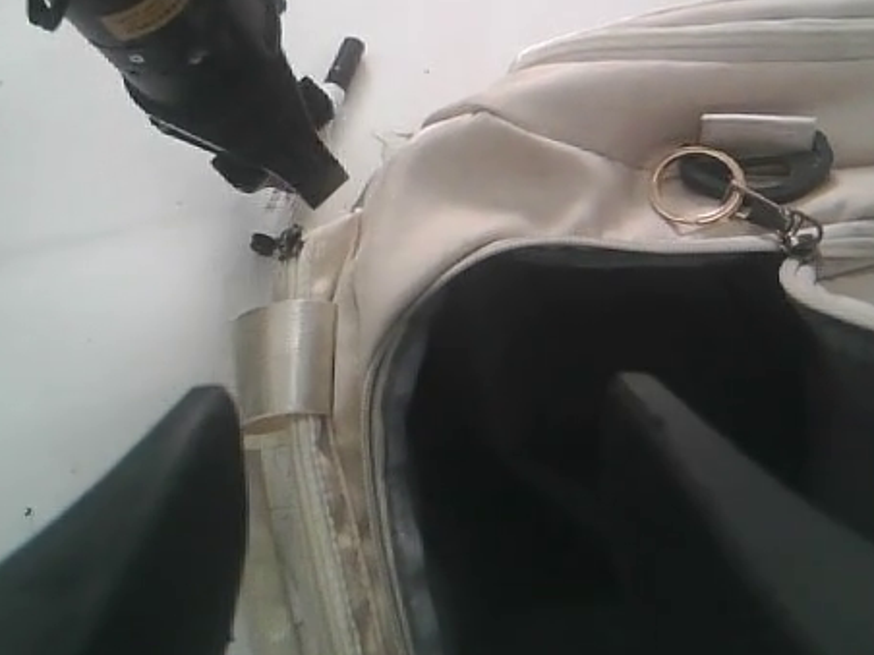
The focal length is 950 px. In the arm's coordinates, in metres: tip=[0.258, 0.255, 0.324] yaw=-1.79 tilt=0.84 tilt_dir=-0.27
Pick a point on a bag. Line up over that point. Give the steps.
Bag: pixel (720, 358)
Where the gripper would land: (363, 609)
Gap right in the image ≈ 0.135 m
Gap up in the image ≈ 0.094 m
Image right, in the arm's axes = (cos(yaw), sin(yaw)) = (cos(-1.79), sin(-1.79)) = (-0.217, -0.976)
Image up, in the arm's axes = (-sin(yaw), cos(yaw)) = (0.976, -0.217)
Move = gap right × image right + gap up × image up = 0.135 × (-0.217, -0.976) + 0.094 × (0.976, -0.217) = (0.062, -0.152) m
Goal = tip + move = (0.258, 0.255) + (0.062, -0.152) = (0.320, 0.103) m
Length of the move = √(0.062² + (-0.152)²) = 0.164 m
Lined up to begin with (within 0.02 m)? 0.164 ≥ 0.02, so no
